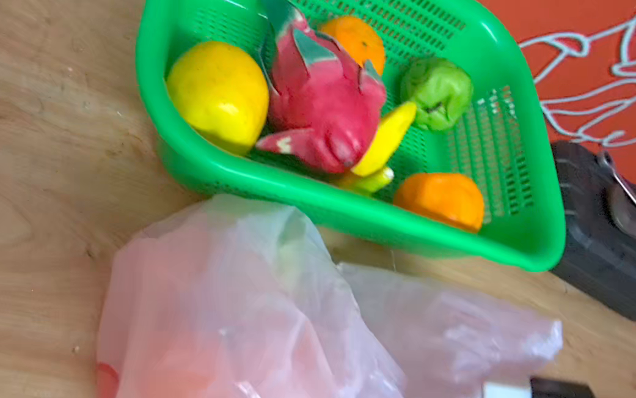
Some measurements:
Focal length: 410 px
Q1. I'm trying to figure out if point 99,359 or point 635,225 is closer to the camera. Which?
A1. point 99,359

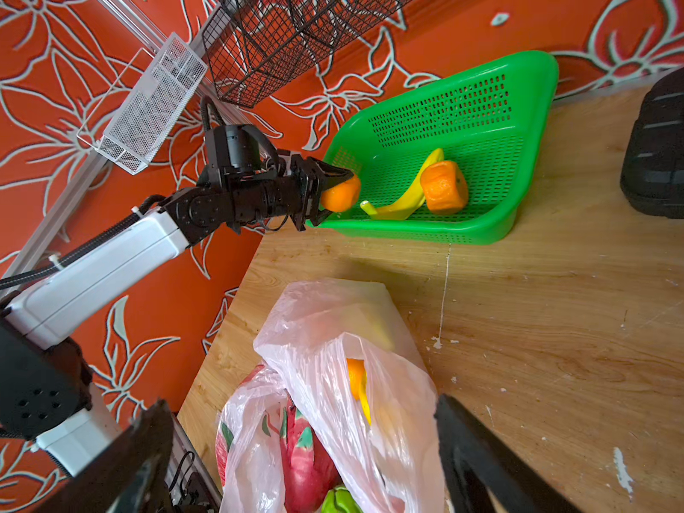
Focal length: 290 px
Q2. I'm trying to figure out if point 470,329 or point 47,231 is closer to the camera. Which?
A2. point 470,329

